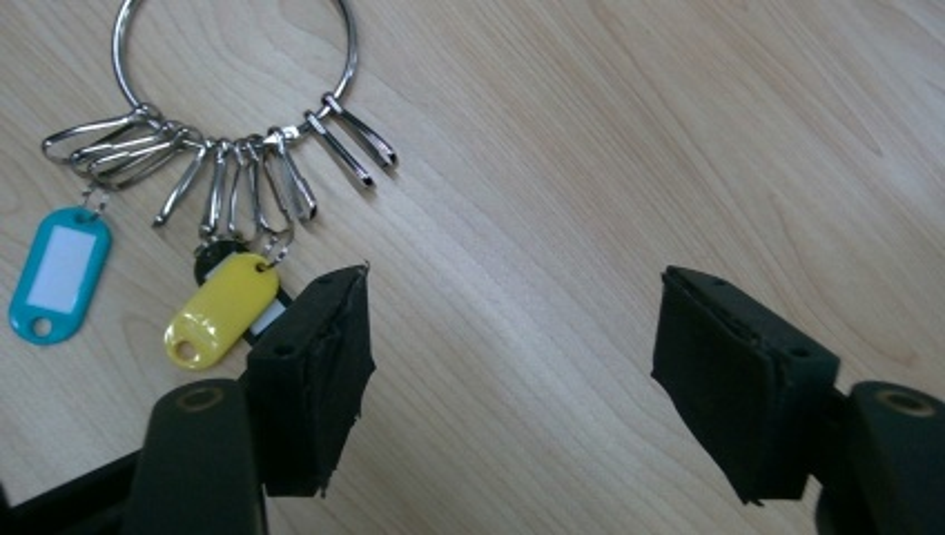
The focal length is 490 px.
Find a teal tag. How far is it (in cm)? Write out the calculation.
Location: (61, 275)
Edges: (35, 341), (85, 208)
Size in pixels = √((85 - 35)² + (341 - 208)²) = 142 px
Real size ≈ 4.8 cm
Distance from the camera = focal length · real size / size in pixels = 490 · 4.8 / 142 = 16.6 cm
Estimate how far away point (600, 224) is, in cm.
19.9
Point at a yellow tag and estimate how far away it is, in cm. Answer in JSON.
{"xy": [221, 308], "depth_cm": 16.6}
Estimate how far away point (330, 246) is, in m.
0.182
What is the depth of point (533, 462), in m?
0.186
